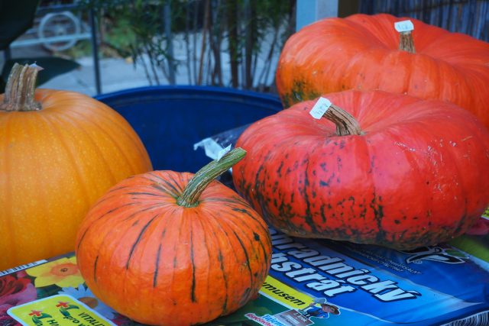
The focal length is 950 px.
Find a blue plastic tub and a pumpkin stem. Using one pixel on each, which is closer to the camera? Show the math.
Blue plastic tub: pixel (186, 118), depth ~ 157.2 cm
Pumpkin stem: pixel (208, 177), depth ~ 99.4 cm
Compare the depths: 99.4 < 157.2
Answer: pumpkin stem
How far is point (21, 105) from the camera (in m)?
1.21
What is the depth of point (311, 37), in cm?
136.3
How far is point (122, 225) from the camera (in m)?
0.99
